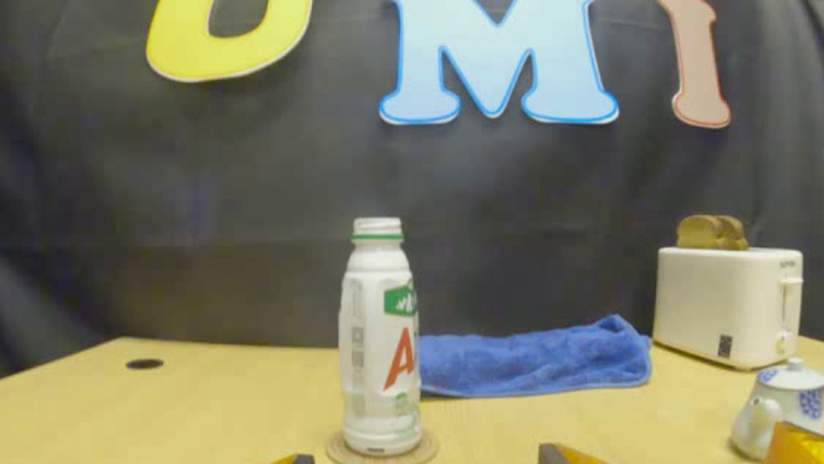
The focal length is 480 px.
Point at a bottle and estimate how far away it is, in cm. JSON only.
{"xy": [381, 376], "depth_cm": 35.4}
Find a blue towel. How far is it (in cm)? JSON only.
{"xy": [583, 358], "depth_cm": 56.3}
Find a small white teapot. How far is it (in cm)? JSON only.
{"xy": [786, 395], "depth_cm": 26.1}
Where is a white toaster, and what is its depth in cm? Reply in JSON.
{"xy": [727, 310], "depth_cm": 54.3}
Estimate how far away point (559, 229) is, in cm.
72.2
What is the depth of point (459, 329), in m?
0.737
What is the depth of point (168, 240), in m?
0.704
